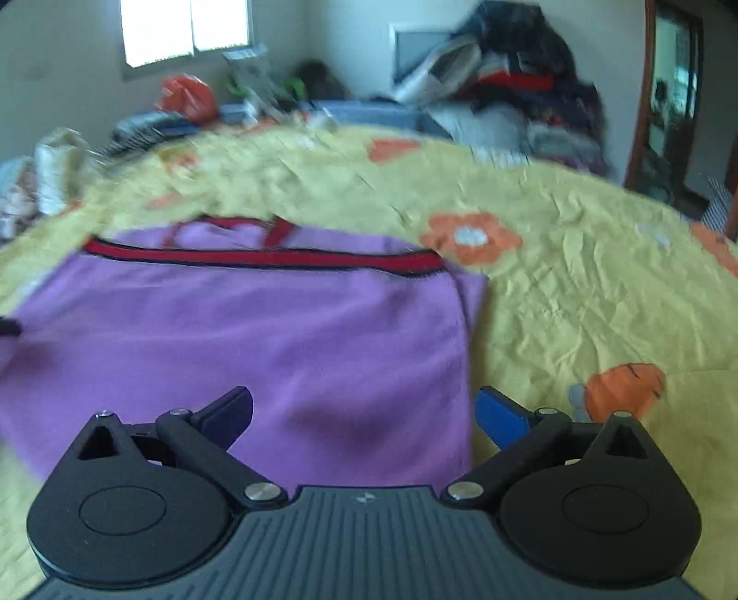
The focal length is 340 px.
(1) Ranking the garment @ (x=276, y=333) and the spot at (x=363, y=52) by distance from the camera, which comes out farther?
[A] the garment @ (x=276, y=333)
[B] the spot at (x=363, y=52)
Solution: [B] the spot at (x=363, y=52)
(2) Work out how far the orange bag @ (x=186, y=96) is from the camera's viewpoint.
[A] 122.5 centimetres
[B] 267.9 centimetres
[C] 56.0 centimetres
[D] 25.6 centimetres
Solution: [A] 122.5 centimetres
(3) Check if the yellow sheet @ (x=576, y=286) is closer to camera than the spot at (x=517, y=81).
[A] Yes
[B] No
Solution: [A] Yes
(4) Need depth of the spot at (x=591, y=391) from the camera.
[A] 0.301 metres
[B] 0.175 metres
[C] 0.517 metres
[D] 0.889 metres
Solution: [B] 0.175 metres
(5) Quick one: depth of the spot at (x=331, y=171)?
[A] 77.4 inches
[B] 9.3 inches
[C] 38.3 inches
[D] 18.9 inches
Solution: [D] 18.9 inches
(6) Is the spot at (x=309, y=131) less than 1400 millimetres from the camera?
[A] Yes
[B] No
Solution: [A] Yes
